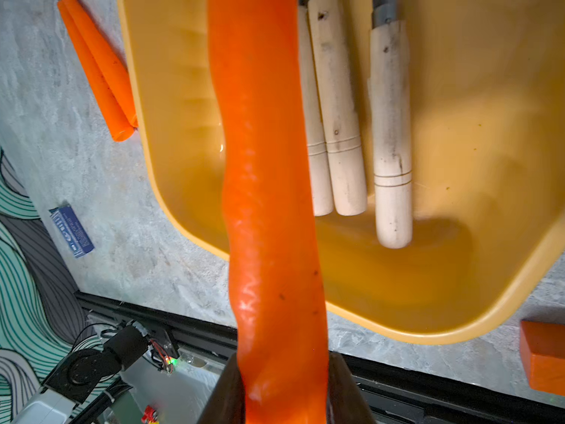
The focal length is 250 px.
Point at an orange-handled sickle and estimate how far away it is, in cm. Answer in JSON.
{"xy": [250, 44], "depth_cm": 6.2}
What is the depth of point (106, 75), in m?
0.277
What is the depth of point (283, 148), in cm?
6.6
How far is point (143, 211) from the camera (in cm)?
36.9
